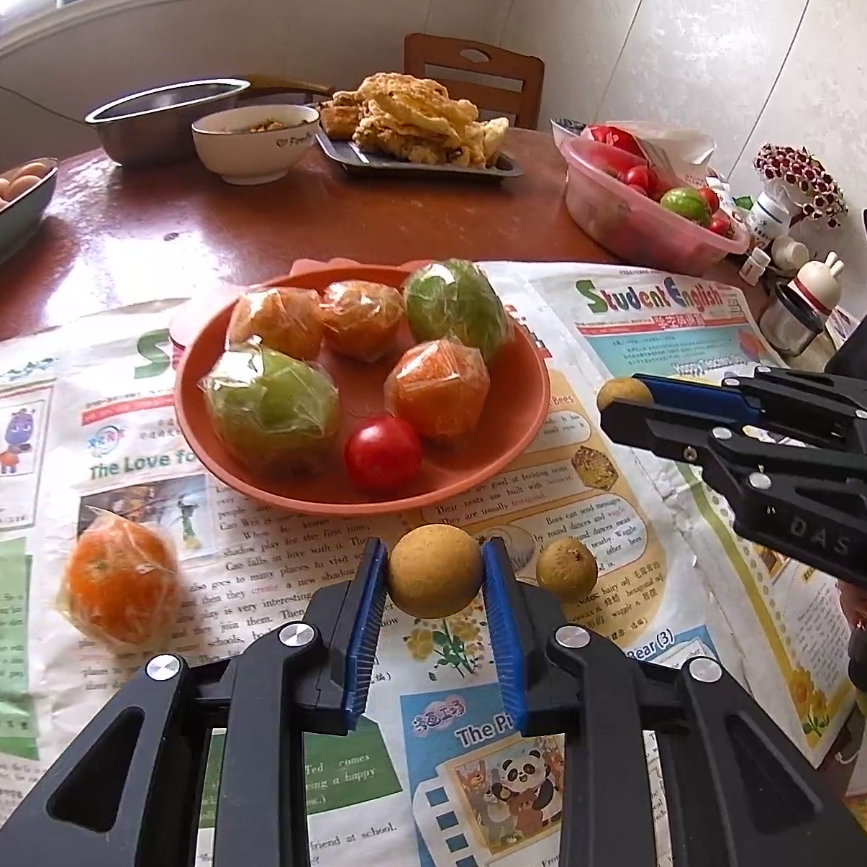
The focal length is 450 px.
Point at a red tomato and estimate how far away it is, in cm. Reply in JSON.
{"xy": [383, 452], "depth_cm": 15.4}
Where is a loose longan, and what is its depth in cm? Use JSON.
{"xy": [566, 569], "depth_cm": 14.9}
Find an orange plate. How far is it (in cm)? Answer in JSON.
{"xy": [505, 449], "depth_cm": 17.0}
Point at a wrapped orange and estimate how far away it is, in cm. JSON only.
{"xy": [120, 582], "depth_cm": 10.1}
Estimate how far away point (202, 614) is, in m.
0.130
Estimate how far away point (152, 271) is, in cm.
22.6
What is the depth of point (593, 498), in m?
0.191
